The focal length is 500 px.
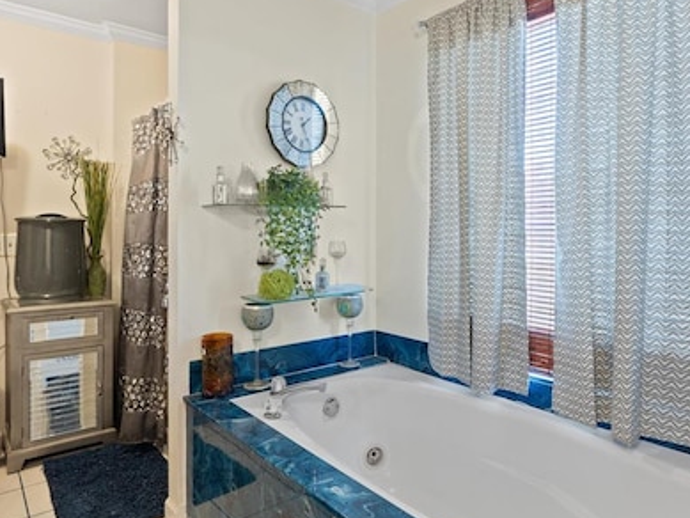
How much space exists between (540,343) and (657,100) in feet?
3.39

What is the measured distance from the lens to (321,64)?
2626 millimetres

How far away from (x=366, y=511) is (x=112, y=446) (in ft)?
7.56

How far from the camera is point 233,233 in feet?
7.84

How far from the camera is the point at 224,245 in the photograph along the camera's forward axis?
7.78 feet

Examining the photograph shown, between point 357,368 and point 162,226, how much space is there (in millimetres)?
1362

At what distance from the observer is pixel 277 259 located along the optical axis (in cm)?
249

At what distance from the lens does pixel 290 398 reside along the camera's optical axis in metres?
2.28

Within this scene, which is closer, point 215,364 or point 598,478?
point 598,478

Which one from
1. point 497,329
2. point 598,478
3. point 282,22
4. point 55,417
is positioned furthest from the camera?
point 55,417

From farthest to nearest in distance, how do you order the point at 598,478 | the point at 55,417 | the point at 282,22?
the point at 55,417, the point at 282,22, the point at 598,478

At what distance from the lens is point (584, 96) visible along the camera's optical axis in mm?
1737

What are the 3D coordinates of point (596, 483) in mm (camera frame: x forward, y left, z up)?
(1720, -883, -781)

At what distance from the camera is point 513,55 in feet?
6.53

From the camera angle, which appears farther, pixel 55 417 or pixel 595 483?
pixel 55 417

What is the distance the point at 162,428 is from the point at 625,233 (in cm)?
269

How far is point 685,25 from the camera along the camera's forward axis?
4.81 feet

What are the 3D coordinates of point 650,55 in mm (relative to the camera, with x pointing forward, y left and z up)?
(1555, -1010, 672)

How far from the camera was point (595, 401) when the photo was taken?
5.82 ft

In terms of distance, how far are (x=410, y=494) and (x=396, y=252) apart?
116cm

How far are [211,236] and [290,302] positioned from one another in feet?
1.59

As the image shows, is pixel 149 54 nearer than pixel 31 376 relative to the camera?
No

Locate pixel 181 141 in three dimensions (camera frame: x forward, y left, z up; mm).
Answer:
(2224, 692, 511)
